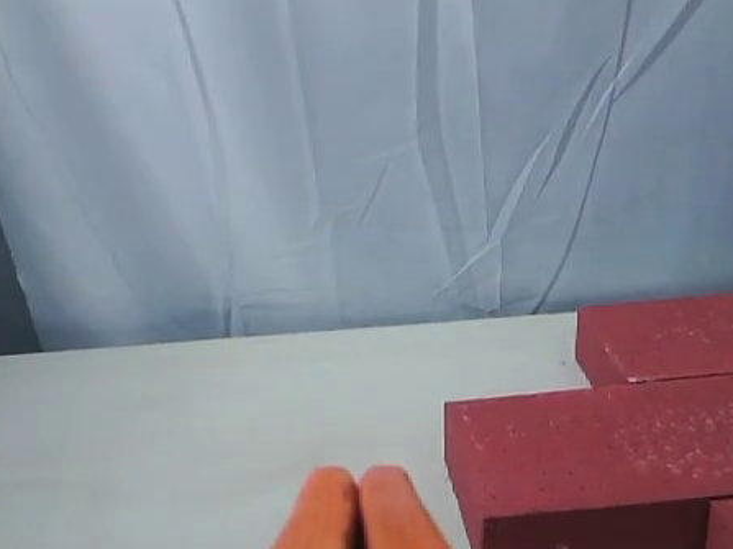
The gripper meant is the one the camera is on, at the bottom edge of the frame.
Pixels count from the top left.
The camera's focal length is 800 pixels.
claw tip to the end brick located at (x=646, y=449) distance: 415 millimeters
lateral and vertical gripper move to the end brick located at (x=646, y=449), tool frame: 179 millimeters to the right; 176 millimeters down
